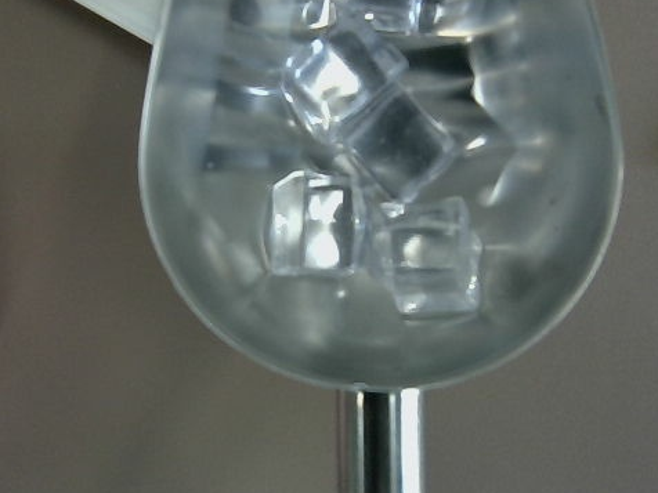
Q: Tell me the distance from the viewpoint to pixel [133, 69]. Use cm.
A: Pixel [133, 69] lies at roughly 29.9 cm from the camera.
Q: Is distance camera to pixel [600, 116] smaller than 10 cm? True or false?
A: false
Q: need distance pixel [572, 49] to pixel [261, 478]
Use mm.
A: The vector from pixel [572, 49] to pixel [261, 478] has a length of 249 mm.
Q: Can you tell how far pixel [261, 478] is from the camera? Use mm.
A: Pixel [261, 478] sits 328 mm from the camera.
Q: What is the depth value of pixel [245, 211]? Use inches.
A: The estimated depth of pixel [245, 211] from the camera is 4.6 in.
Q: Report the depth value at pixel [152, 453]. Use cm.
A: The distance between the lens and pixel [152, 453] is 32.9 cm.
